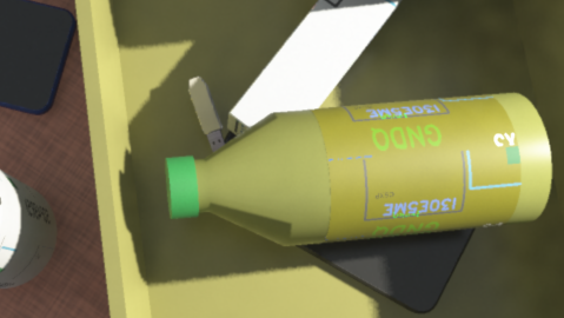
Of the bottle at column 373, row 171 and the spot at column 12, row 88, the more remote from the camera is the spot at column 12, row 88.
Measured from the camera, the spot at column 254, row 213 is 388 mm away.
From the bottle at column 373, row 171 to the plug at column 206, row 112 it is 130 mm.
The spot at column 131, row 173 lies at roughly 472 mm from the camera.
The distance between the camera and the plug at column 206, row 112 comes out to 477 mm.
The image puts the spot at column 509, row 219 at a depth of 416 mm.
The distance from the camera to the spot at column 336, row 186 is 381 mm.
